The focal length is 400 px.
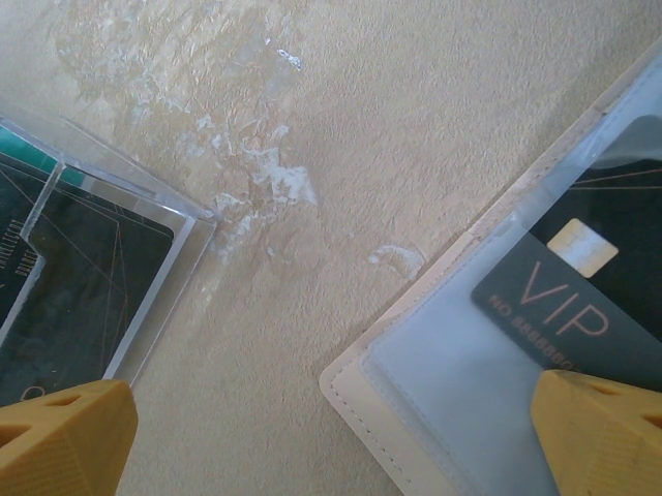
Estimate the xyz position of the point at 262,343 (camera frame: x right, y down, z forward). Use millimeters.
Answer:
(-20, 30, 125)

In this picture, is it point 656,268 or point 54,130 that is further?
point 54,130

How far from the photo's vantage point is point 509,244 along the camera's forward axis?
0.329 ft

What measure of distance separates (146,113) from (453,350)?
13.9 centimetres

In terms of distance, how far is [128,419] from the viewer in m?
0.092

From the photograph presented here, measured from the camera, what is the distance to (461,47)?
116 mm

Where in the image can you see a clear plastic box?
[93, 258]

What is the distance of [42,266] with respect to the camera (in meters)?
0.109

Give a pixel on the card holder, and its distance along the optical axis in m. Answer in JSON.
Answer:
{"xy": [435, 382], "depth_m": 0.105}

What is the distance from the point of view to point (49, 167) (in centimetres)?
10.9

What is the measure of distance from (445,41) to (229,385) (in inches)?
4.87

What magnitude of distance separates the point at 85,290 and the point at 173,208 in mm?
35

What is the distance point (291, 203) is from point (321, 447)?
7.3 centimetres

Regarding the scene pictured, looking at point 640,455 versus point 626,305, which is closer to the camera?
point 640,455

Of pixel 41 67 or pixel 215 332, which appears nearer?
pixel 215 332

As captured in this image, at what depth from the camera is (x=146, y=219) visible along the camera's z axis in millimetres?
122

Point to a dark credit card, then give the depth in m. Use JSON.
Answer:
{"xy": [579, 300], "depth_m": 0.092}

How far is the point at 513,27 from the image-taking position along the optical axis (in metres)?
0.112

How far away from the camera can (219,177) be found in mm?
139

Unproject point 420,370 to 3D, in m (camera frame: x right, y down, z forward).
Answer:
(0.025, 0.033, 0.107)
